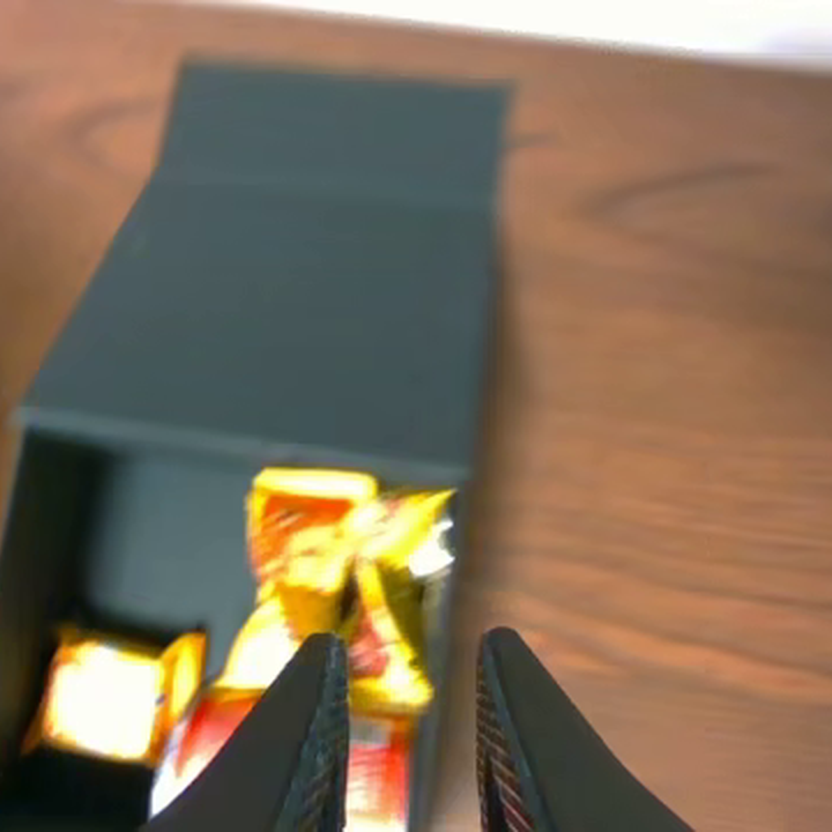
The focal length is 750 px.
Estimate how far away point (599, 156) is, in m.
0.425
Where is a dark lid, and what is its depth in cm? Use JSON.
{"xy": [273, 343], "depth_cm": 35.4}
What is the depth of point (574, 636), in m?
0.377
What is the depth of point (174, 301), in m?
0.371
